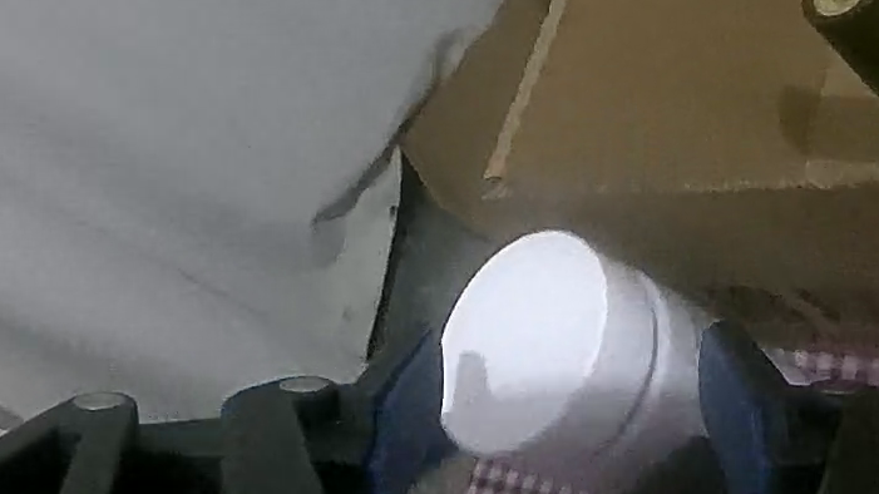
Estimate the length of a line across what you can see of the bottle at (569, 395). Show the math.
Real size ~ 4.7 cm
Edges: (544, 477), (612, 258)
Size in the image = sqrt((612 - 544)**2 + (477 - 258)**2) = 229 px
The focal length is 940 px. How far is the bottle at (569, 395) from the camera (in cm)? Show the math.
Distance = focal length * real size / size in the image = 940 * 4.7 / 229 = 19.3 cm
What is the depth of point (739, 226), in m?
0.180
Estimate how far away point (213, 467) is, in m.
0.086
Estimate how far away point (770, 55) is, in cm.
30.1
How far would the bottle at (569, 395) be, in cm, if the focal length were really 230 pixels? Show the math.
Distance = focal length * real size / size in the image = 230 * 4.7 / 229 = 4.7 cm
